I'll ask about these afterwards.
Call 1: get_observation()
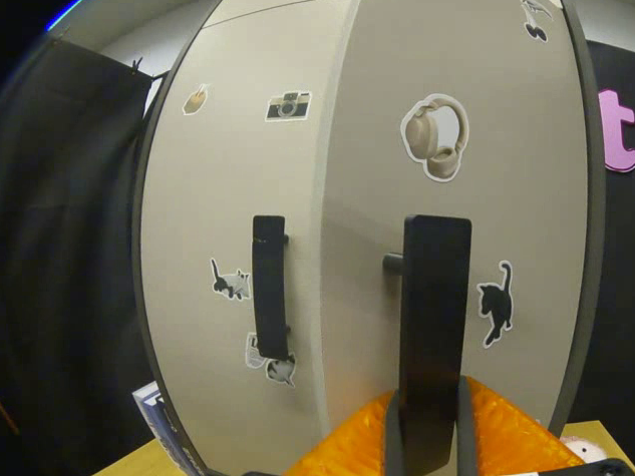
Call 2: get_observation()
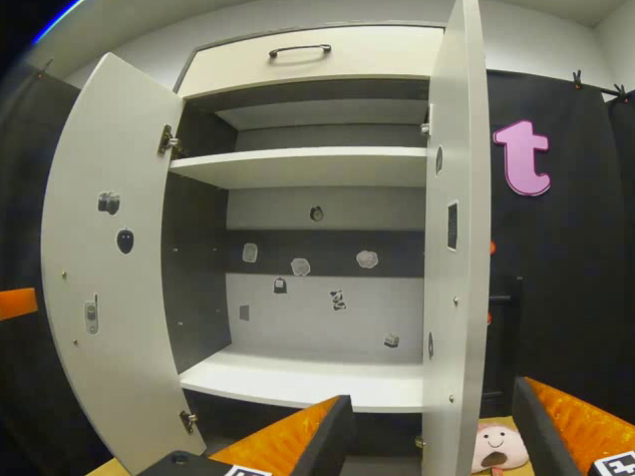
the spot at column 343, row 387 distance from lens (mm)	510
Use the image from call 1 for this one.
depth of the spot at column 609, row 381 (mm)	464
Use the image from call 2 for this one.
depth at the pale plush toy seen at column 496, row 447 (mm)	480
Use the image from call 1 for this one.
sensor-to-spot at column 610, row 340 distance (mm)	481
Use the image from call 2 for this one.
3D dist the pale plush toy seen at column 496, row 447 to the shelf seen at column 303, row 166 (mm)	758
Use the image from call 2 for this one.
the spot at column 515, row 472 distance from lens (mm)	442
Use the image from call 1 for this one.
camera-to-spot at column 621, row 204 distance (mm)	492
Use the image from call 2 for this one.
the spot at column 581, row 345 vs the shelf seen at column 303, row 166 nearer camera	shelf seen at column 303, row 166
